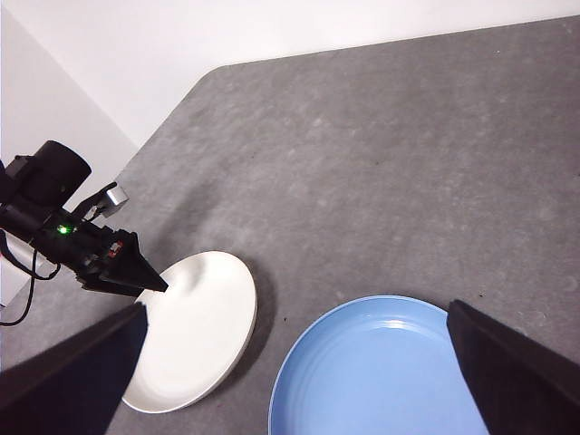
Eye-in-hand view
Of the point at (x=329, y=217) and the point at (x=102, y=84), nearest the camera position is the point at (x=329, y=217).
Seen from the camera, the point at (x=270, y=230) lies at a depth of 56.6 centimetres.
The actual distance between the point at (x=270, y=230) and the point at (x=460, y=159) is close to 26.1 centimetres.
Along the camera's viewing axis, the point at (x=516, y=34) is 60.2 centimetres out.
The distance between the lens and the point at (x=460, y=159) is 49.9 centimetres.
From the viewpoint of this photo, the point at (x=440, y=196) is 47.6 centimetres away.
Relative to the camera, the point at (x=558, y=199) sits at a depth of 41.2 centimetres.
